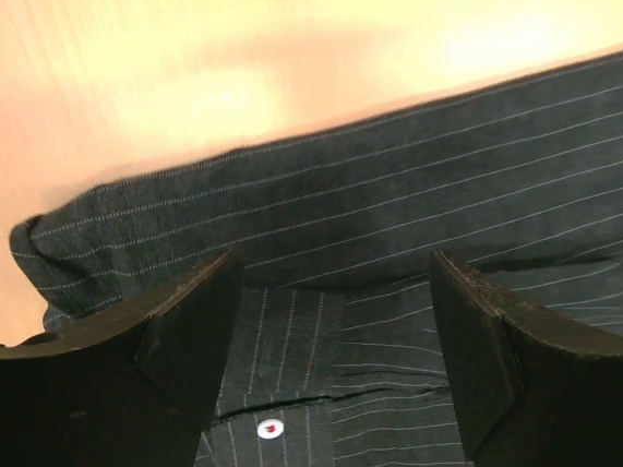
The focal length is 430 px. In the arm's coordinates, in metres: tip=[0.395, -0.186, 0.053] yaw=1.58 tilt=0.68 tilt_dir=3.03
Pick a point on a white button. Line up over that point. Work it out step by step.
White button: at (270, 428)
Spot straight below the gripper: (331, 236)
Error right in the image ≈ -0.029 m
Error up in the image ≈ -0.084 m
Image right, in the arm's axes = (cos(yaw), sin(yaw)) = (cos(1.58), sin(1.58)) = (-0.009, 1.000)
Image up, in the arm's axes = (-sin(yaw), cos(yaw)) = (-1.000, -0.009)
Move = error right × image right + error up × image up = -0.029 × (-0.009, 1.000) + (-0.084) × (-1.000, -0.009) = (0.084, -0.028) m
Goal = tip + move = (0.395, -0.186) + (0.084, -0.028) = (0.479, -0.214) m
Distance to move = √(0.084² + (-0.028)²) = 0.089 m
Lined up already (within 0.02 m)? 0.089 ≥ 0.02, so no
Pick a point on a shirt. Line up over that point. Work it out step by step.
Shirt: at (436, 194)
Spot straight below the gripper: (331, 236)
Error right in the image ≈ 0.043 m
Error up in the image ≈ 0.017 m
Image right, in the arm's axes = (cos(yaw), sin(yaw)) = (cos(1.58), sin(1.58)) = (-0.009, 1.000)
Image up, in the arm's axes = (-sin(yaw), cos(yaw)) = (-1.000, -0.009)
Move = error right × image right + error up × image up = 0.043 × (-0.009, 1.000) + 0.017 × (-1.000, -0.009) = (-0.017, 0.043) m
Goal = tip + move = (0.395, -0.186) + (-0.017, 0.043) = (0.378, -0.143) m
Distance to move = √((-0.017)² + 0.043²) = 0.046 m
Lined up already (within 0.02 m)? 0.046 ≥ 0.02, so no
